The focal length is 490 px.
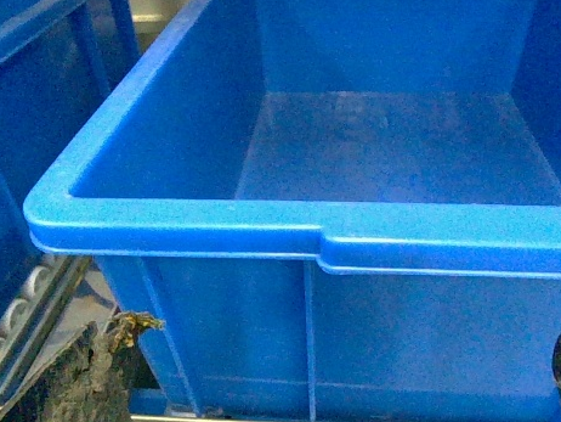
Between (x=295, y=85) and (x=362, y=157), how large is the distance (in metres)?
0.173

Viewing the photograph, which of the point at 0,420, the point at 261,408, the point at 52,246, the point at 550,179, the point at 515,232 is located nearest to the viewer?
the point at 0,420

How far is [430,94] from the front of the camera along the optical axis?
0.619 meters

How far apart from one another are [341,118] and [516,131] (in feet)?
0.659

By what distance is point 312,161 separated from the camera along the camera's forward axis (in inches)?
20.33

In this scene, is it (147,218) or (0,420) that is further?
(147,218)

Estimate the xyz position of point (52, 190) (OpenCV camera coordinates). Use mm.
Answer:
(-88, -8, 193)

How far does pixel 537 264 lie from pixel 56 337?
347 mm

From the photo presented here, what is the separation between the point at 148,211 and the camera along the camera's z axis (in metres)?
0.178

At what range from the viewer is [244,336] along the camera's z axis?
22.9 centimetres

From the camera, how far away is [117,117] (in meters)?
0.239

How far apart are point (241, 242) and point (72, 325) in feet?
0.864

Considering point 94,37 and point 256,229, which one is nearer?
point 256,229

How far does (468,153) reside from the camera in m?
0.512

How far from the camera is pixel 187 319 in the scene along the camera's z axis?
0.224 metres

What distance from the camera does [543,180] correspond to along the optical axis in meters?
0.466

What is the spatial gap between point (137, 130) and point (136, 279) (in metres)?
0.086

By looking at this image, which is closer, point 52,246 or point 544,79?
point 52,246

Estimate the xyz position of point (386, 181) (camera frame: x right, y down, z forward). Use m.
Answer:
(0.107, -0.029, 0.482)

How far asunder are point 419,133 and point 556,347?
18.87 inches

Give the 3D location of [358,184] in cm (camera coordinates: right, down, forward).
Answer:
(7.9, -2.7, 48.2)

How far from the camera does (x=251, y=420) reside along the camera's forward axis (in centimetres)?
28.5

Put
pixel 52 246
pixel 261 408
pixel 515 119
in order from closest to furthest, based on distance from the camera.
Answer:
1. pixel 52 246
2. pixel 261 408
3. pixel 515 119
